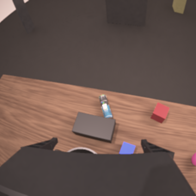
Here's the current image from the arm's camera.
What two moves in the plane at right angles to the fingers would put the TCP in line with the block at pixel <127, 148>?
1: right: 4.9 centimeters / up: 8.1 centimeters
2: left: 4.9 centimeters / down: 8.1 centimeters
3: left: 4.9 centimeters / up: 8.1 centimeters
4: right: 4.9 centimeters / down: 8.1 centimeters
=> 4
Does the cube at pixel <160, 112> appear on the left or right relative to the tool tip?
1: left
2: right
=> 2
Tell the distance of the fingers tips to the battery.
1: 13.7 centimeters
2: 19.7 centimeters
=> 2
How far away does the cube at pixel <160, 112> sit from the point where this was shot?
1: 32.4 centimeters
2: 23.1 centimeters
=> 1
